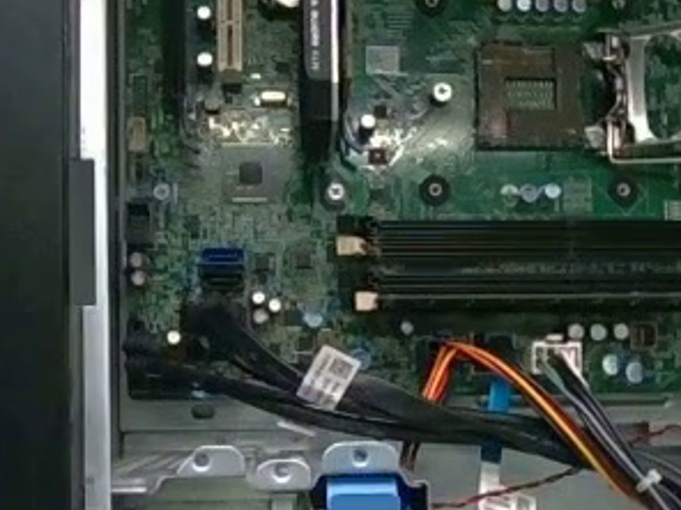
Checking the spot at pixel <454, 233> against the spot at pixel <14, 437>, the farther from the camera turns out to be the spot at pixel <454, 233>.
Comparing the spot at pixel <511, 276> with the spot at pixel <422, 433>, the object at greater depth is the spot at pixel <511, 276>.
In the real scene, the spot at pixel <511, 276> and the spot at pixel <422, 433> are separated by 8cm, point to point.
